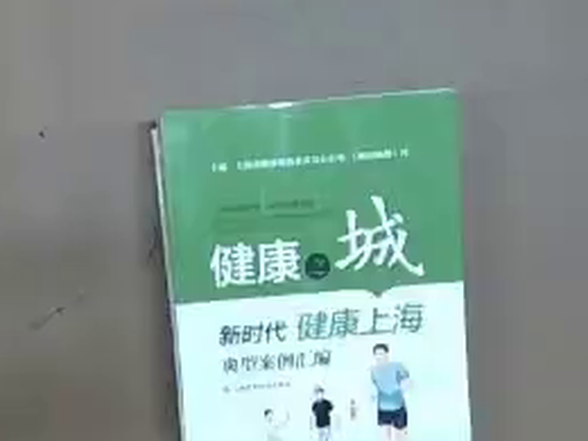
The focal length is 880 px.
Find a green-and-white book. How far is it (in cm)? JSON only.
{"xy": [322, 295], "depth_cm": 51.9}
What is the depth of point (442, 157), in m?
0.51
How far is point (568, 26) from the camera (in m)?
0.55
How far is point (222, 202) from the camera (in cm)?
51.2
